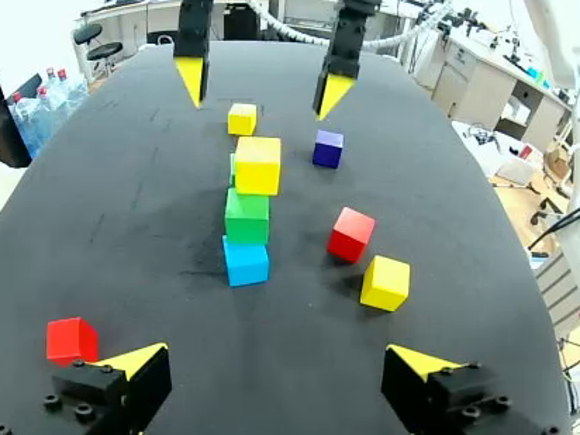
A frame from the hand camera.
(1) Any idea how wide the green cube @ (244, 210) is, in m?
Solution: 0.029 m.
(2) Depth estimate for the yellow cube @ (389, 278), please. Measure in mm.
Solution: 213 mm.
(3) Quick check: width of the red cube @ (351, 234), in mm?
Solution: 30 mm.
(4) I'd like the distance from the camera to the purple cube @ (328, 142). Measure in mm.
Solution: 310 mm.
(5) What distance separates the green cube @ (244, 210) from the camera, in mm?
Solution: 204 mm.
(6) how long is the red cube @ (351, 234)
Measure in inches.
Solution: 1.7 in.
